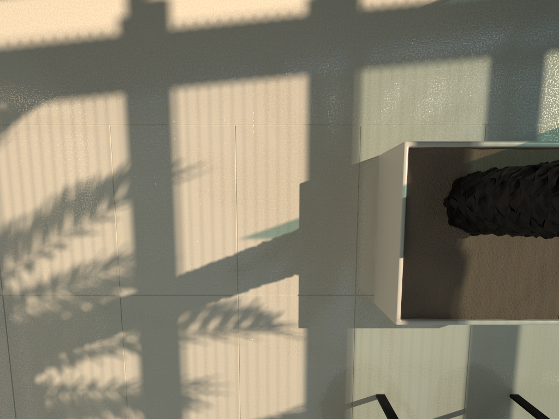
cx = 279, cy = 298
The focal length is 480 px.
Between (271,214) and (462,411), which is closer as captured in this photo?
(271,214)

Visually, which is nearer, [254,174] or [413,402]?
[254,174]

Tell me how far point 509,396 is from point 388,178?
186 cm

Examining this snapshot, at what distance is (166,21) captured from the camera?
3.00 metres

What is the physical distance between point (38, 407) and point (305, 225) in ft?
7.69

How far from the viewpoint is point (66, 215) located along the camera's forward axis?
322 cm

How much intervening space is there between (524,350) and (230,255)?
7.20ft

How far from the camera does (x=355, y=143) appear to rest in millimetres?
3135

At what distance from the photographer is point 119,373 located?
11.2 feet

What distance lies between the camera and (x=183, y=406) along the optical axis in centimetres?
347

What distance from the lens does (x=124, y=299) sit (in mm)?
3327

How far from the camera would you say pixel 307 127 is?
312cm

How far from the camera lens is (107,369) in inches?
135

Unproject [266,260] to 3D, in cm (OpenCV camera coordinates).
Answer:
(-9, -26, 328)

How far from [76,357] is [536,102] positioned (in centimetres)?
357

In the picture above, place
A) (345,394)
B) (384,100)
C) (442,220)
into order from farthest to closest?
(345,394)
(384,100)
(442,220)

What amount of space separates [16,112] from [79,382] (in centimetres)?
187

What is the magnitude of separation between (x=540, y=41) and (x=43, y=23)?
3146 millimetres

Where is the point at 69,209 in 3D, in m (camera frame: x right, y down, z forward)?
(-1.42, -0.60, 3.21)

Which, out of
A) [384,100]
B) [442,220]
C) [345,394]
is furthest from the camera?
[345,394]

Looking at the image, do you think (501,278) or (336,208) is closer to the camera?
(501,278)

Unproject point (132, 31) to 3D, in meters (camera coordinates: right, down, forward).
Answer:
(-0.93, -1.69, 3.01)

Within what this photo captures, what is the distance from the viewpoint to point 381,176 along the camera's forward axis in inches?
121
